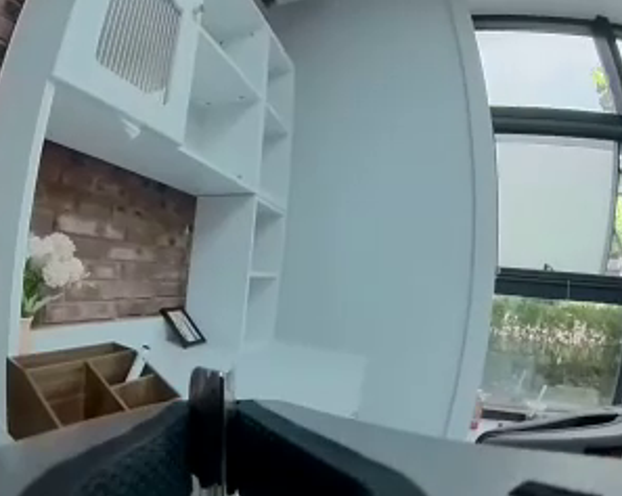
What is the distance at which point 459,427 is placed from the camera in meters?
1.299

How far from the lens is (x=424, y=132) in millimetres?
1463

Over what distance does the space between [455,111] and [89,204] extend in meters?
1.568

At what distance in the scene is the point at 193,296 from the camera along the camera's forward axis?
101.4 cm

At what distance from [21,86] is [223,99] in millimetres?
729

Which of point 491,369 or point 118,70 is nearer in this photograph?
point 118,70

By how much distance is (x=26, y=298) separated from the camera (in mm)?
402

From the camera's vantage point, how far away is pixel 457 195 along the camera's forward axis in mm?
1412

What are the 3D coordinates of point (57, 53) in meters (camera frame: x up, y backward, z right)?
(0.286, -0.305, -0.332)

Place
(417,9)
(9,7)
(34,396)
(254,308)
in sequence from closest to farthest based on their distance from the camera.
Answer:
1. (34,396)
2. (9,7)
3. (254,308)
4. (417,9)

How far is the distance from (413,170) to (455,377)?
0.901 meters

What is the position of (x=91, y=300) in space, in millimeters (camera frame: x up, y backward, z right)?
(-148, -710, -586)

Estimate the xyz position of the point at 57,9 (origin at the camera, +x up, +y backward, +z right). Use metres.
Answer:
(0.401, -0.325, -0.372)

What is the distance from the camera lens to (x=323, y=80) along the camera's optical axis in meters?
1.574

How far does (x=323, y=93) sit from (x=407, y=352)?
1.280 m

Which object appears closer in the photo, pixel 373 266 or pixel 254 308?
pixel 254 308

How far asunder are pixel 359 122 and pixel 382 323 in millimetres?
921

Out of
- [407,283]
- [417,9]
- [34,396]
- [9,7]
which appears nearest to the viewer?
[34,396]

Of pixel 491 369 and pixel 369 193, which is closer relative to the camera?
pixel 369 193

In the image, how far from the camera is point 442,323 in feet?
4.470

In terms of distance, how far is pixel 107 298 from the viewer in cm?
77.0

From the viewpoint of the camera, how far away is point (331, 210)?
1.445m

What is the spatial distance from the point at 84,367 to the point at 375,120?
152.3 cm
